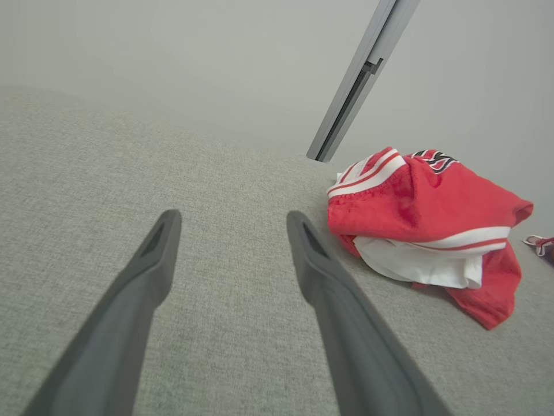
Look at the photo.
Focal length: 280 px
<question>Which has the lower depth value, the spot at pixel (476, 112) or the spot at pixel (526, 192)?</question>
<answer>spot at pixel (476, 112)</answer>
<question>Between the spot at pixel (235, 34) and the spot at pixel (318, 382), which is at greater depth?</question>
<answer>spot at pixel (235, 34)</answer>
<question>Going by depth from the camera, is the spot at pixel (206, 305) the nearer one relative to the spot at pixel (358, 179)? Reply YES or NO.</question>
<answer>YES</answer>
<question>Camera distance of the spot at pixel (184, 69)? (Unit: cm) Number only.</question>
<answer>57.9</answer>
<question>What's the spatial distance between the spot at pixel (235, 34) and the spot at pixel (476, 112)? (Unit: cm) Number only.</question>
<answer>59.6</answer>
